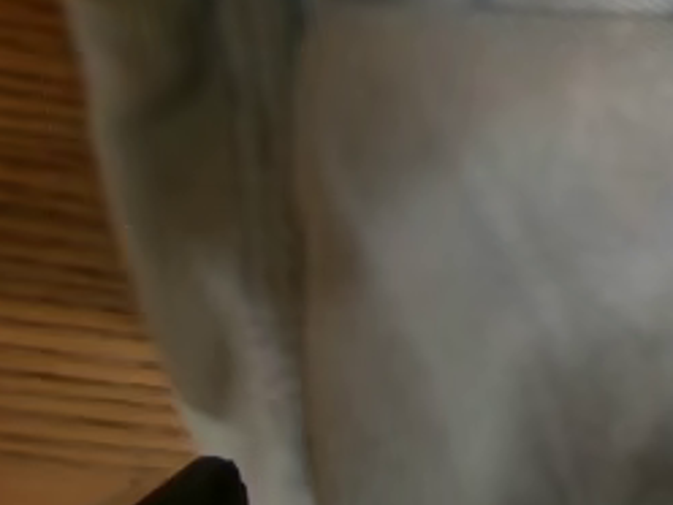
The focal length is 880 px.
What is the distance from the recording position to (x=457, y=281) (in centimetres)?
9.9

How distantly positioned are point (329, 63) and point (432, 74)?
11 millimetres

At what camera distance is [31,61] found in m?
0.101

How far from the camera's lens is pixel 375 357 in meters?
0.102

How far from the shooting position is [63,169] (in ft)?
0.348

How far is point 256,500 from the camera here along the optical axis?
116 mm

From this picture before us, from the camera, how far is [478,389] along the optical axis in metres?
0.103

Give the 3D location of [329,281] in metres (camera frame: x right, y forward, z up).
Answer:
(0.000, 0.101, -0.003)

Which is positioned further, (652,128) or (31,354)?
(31,354)

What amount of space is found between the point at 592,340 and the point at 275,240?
1.54 inches

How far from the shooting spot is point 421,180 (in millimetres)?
96

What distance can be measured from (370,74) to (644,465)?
59 millimetres

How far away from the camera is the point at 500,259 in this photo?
9.9 cm

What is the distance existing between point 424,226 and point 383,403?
0.070ft

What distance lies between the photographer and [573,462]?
10.6 centimetres

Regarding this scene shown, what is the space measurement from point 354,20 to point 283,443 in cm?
5.2

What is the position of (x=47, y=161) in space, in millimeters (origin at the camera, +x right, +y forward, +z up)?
(-32, 106, 11)

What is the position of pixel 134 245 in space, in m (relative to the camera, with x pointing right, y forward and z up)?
(-0.023, 0.109, 0.001)

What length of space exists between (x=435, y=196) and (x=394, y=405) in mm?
25

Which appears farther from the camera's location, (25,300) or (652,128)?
(25,300)

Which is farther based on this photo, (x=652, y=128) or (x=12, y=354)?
(x=12, y=354)
